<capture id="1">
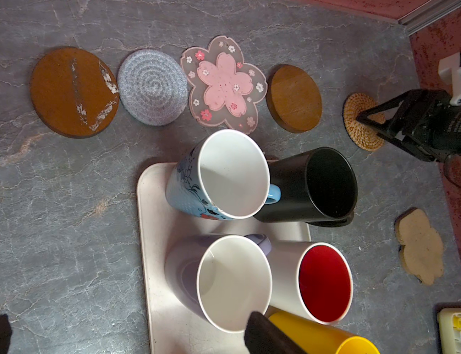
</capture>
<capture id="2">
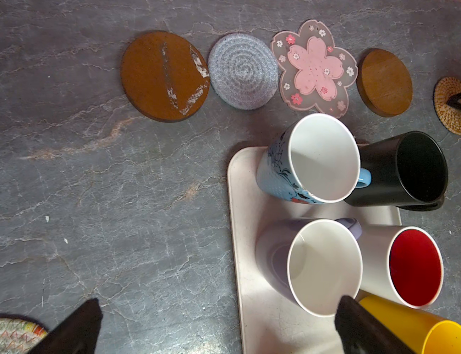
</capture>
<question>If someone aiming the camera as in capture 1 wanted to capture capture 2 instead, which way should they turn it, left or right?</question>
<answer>left</answer>
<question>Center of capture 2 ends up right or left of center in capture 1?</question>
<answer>left</answer>
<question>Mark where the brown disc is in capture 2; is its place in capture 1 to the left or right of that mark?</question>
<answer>left</answer>
